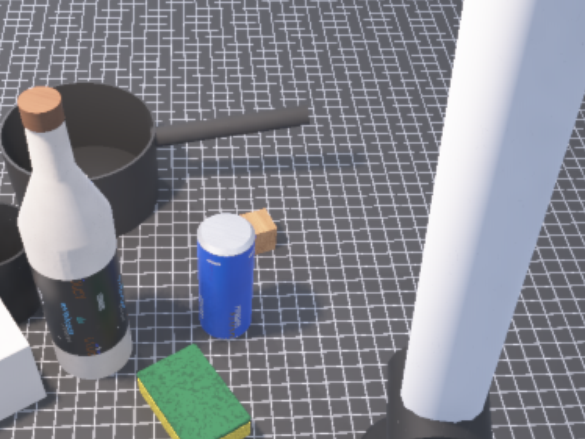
The can at pixel (226,275) appears at a camera distance of 702 millimeters.
The estimated depth of the sponge at pixel (194,405) from the camera is 685 millimeters.
Along the optical axis, pixel (277,116) is offset behind pixel (202,383) by 143 millimeters.
